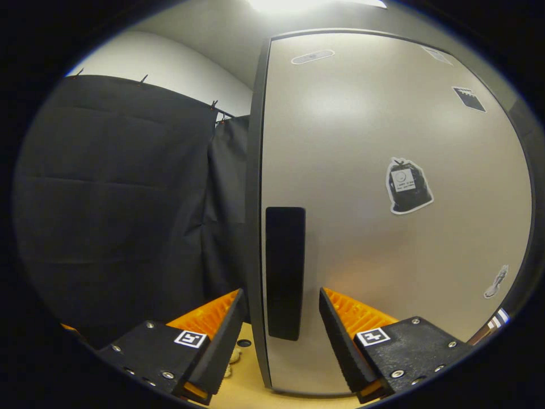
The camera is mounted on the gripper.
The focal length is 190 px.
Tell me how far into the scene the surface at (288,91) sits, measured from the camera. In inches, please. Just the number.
7.0
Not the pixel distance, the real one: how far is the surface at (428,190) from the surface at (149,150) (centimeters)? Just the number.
93.1
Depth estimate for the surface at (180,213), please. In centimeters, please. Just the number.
83.1
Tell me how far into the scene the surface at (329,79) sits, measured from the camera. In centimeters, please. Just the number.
15.5
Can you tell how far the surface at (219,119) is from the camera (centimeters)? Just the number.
113.3
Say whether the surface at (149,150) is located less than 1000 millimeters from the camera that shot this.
Yes.
